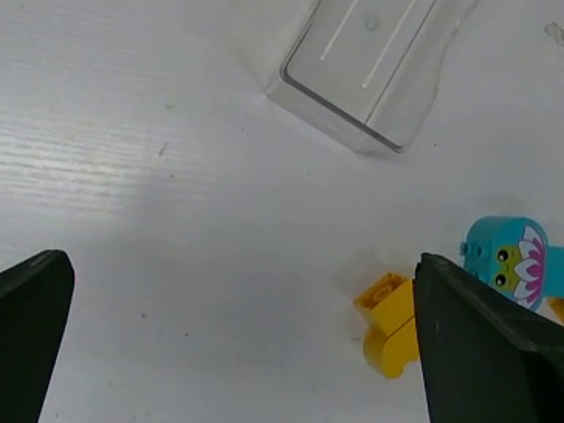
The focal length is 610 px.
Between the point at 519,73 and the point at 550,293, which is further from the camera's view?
the point at 519,73

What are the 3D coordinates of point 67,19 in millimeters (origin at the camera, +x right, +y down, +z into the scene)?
(-125, -112, 346)

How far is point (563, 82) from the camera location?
0.416 m

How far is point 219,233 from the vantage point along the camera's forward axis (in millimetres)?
369

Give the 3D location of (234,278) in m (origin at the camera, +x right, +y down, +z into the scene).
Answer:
(-0.029, 0.040, 0.372)

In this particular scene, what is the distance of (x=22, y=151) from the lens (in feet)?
1.126

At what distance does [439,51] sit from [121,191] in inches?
8.68

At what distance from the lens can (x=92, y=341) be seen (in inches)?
13.95

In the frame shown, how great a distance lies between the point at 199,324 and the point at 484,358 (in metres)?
0.287

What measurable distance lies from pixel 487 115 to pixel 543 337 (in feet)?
1.105

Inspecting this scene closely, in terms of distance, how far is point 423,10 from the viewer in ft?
1.291

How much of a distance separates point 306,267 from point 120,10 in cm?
19.1

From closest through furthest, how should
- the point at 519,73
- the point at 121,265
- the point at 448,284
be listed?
the point at 448,284 < the point at 121,265 < the point at 519,73

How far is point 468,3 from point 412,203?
0.448 ft

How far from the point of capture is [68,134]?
1.143 feet

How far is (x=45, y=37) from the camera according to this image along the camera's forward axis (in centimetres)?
34.4

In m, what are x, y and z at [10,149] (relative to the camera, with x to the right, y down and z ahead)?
(-0.157, -0.036, 0.342)

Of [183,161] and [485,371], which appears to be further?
[183,161]

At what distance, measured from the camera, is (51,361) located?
13.8cm

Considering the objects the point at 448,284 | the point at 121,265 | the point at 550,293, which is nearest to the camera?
the point at 448,284

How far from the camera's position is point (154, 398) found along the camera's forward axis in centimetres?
36.3

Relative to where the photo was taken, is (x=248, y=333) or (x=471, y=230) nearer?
(x=248, y=333)

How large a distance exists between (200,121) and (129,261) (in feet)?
0.306
